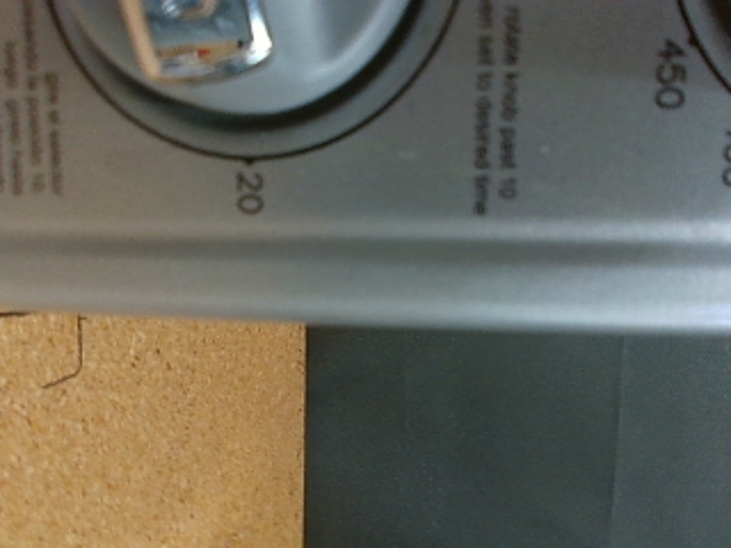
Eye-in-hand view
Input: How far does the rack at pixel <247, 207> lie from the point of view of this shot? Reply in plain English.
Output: I can't spot any rack.
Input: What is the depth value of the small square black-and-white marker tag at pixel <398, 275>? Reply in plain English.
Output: I'd need a view that shows the small square black-and-white marker tag, and this one doesn't.
